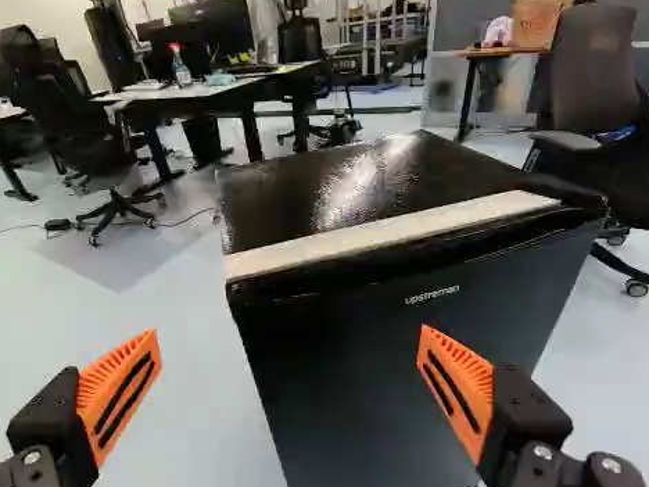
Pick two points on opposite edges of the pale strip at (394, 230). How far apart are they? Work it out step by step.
True size: about 42.1 cm
Edge pixels: (227, 268), (547, 197)
Apparent size = sqrt((547 - 227)^2 + (268 - 197)^2) = 328 px
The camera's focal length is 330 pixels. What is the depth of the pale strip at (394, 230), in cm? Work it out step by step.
Distance = focal length * true size / apparent size = 330 * 42.1 / 328 = 42.4 cm
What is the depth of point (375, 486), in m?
0.682
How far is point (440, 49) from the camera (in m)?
2.982
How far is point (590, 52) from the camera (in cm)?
118.4
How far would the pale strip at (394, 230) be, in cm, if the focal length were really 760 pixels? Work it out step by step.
Distance = focal length * true size / apparent size = 760 * 42.1 / 328 = 97.5 cm
